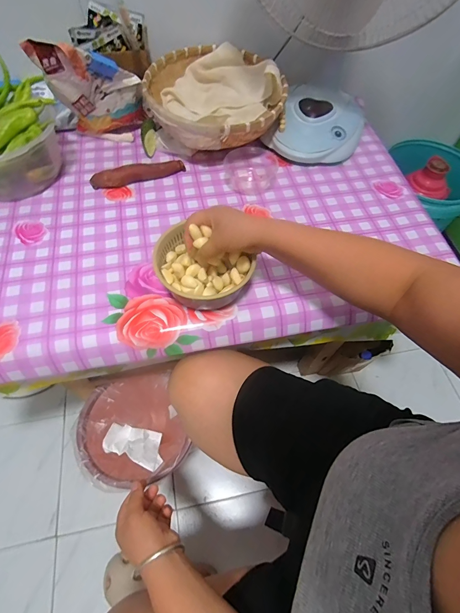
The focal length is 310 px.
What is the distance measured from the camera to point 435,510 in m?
0.219

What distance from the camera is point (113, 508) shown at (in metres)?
0.805

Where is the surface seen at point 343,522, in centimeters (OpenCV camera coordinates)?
(9.8, 18.7, 27.0)

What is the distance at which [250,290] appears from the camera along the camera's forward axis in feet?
1.751

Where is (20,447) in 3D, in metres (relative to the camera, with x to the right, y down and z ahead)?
(-0.607, 0.407, 0.905)

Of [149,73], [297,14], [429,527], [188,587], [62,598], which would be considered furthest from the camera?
[62,598]

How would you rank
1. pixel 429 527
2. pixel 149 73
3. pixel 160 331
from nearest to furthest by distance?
1. pixel 429 527
2. pixel 160 331
3. pixel 149 73

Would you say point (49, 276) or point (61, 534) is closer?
point (49, 276)

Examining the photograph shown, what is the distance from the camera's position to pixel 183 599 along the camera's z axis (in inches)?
13.70

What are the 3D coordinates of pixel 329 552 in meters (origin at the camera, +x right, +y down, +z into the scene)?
(0.084, 0.207, 0.263)

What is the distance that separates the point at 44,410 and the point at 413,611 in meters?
1.011

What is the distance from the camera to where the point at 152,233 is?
0.592 meters

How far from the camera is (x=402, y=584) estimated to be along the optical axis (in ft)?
0.711

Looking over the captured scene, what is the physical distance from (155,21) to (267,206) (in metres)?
0.511

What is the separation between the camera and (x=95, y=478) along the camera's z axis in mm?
618

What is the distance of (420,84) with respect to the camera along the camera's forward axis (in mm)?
1019

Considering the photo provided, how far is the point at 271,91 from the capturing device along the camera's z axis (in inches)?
27.24

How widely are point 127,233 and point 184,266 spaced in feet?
0.551

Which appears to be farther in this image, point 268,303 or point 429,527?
point 268,303

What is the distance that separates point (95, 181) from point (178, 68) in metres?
0.351

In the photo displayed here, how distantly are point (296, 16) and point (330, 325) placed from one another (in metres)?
0.550

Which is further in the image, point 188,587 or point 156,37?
point 156,37

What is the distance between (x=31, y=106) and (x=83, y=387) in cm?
56.0
